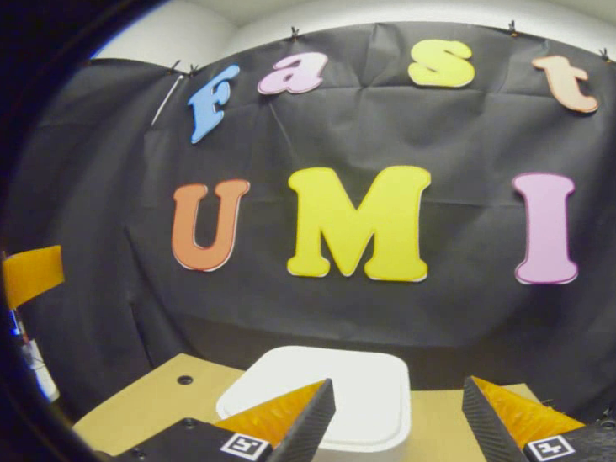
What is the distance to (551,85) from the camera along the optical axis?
41.2cm

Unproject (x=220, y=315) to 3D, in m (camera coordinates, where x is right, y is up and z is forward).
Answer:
(-0.280, -0.265, 0.741)

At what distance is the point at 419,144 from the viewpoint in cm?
59.8

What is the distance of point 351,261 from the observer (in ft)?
2.05

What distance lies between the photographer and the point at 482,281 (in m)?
0.49

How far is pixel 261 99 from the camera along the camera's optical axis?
795mm

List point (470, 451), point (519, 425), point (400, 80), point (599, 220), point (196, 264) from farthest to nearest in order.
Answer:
point (196, 264) → point (400, 80) → point (599, 220) → point (470, 451) → point (519, 425)

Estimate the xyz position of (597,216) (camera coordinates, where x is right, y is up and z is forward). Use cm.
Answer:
(65.7, 7.8, 35.4)

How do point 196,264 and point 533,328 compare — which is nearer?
point 533,328

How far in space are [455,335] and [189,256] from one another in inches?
31.79

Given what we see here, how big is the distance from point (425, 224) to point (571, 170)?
0.41 metres

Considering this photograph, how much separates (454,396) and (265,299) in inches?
22.92

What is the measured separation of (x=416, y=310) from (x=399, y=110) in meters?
0.59

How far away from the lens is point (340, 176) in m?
0.66

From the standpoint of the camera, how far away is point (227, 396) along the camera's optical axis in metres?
0.25

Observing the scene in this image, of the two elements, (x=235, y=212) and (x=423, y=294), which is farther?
(x=235, y=212)

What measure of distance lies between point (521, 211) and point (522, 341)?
0.37m

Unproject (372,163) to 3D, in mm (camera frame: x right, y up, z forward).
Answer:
(148, 191, 636)

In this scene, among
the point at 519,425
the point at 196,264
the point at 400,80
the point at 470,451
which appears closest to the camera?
the point at 519,425

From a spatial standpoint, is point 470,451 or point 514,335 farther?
point 514,335

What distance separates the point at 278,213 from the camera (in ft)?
2.33

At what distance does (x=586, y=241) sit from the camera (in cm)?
36.9

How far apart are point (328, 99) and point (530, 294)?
802 millimetres
